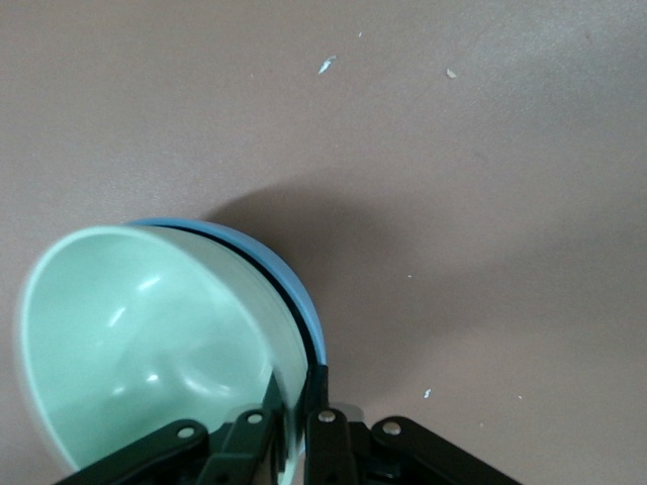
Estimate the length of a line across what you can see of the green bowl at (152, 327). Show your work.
Actual size ≈ 11.6 cm
Edges: (19, 342), (306, 360)
Size in the image = √((306 − 19)² + (360 − 342)²) = 288 px
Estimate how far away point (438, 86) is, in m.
0.176
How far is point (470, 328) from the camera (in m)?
0.199
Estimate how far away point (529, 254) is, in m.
0.186
